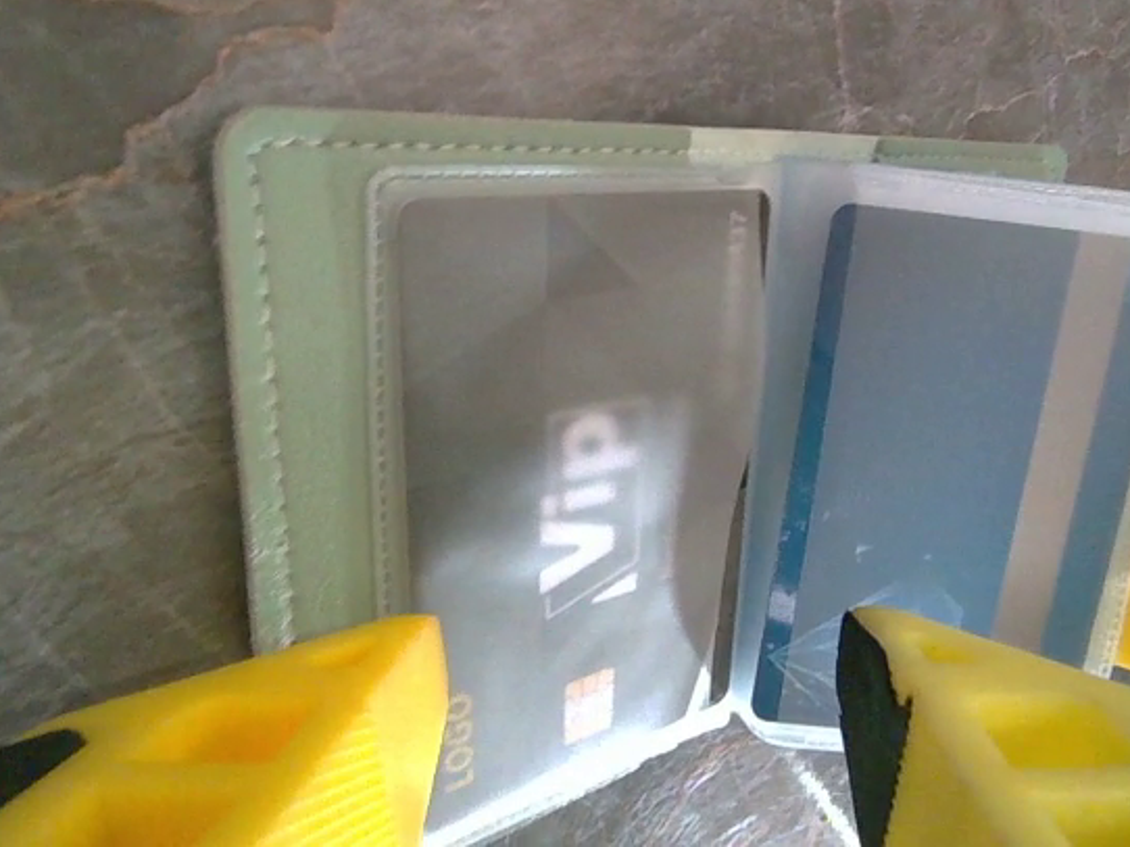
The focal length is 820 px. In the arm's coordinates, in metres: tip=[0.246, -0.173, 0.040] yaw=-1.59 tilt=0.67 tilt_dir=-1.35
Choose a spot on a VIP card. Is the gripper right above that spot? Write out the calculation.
VIP card: at (568, 514)
Spot straight below the gripper: (546, 573)
Error right in the image ≈ 0.004 m
Error up in the image ≈ 0.008 m
Image right, in the arm's axes = (cos(yaw), sin(yaw)) = (cos(-1.59), sin(-1.59)) = (-0.019, -1.000)
Image up, in the arm's axes = (-sin(yaw), cos(yaw)) = (1.000, -0.019)
Move = error right × image right + error up × image up = 0.004 × (-0.019, -1.000) + 0.008 × (1.000, -0.019) = (0.008, -0.004) m
New position = tip + move = (0.246, -0.173) + (0.008, -0.004) = (0.254, -0.177) m
Length of the move = √(0.008² + (-0.004)²) = 0.009 m
Lined up (within 0.02 m)? 0.009 < 0.02, so yes
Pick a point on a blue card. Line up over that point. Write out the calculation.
Blue card: at (953, 451)
Spot straight below the gripper: (546, 573)
Error right in the image ≈ 0.062 m
Error up in the image ≈ 0.006 m
Image right, in the arm's axes = (cos(yaw), sin(yaw)) = (cos(-1.59), sin(-1.59)) = (-0.019, -1.000)
Image up, in the arm's axes = (-sin(yaw), cos(yaw)) = (1.000, -0.019)
Move = error right × image right + error up × image up = 0.062 × (-0.019, -1.000) + 0.006 × (1.000, -0.019) = (0.005, -0.062) m
New position = tip + move = (0.246, -0.173) + (0.005, -0.062) = (0.251, -0.235) m
Length of the move = √(0.005² + (-0.062)²) = 0.062 m
Already lined up (within 0.02 m)? 0.062 ≥ 0.02, so no
